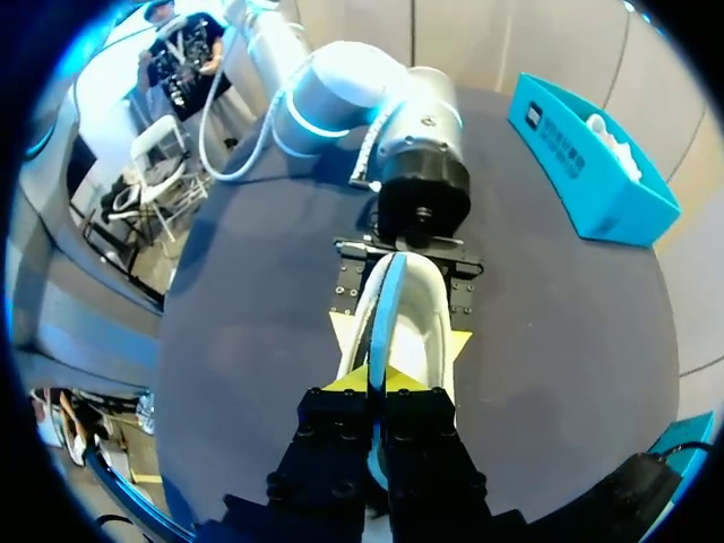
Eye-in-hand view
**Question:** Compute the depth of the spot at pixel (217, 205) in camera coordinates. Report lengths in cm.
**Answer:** about 33.1 cm

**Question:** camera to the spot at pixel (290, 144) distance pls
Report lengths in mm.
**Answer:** about 271 mm

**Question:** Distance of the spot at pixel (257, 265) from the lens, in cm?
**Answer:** about 27.3 cm

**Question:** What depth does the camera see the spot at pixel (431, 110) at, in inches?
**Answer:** about 8.1 in

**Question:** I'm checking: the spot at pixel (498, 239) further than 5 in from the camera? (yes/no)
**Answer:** yes

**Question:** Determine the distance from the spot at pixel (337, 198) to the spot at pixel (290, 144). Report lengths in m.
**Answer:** about 0.105 m

